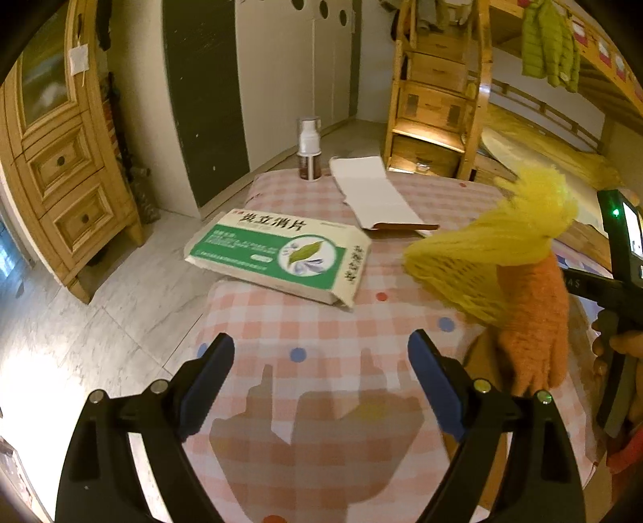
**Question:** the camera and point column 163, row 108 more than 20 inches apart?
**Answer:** yes

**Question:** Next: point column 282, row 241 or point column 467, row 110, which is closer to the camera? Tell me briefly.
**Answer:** Point column 282, row 241 is nearer.

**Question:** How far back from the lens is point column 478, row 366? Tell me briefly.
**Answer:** Somewhere near 5.5 inches.

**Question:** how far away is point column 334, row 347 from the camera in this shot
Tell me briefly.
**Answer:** 6.8 inches from the camera.

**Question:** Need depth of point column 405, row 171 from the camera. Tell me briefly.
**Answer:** The depth is 53.6 inches.

